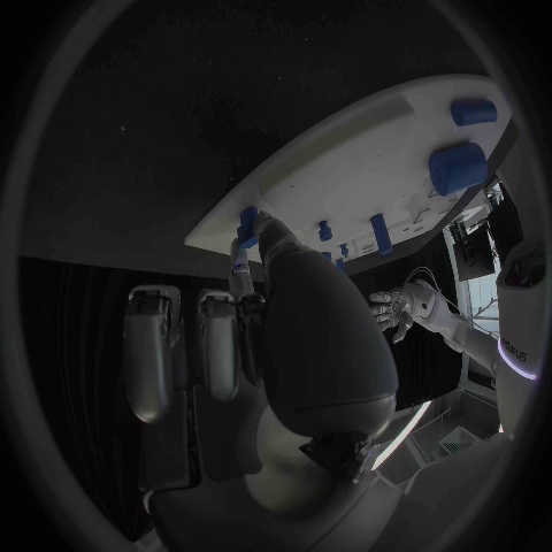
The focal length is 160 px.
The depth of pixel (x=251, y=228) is thirteen centimetres.
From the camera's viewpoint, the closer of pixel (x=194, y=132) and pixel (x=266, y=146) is pixel (x=194, y=132).
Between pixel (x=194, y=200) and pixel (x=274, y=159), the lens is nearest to pixel (x=274, y=159).
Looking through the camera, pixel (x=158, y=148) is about seven centimetres away.
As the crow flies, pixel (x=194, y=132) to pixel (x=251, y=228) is seven centimetres.
